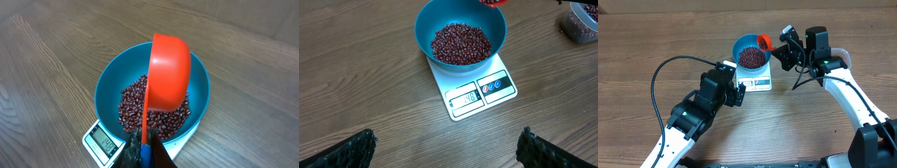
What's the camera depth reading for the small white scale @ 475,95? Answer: That's 31.7 cm.
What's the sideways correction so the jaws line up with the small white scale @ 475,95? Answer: Roughly 5.6 cm to the right.
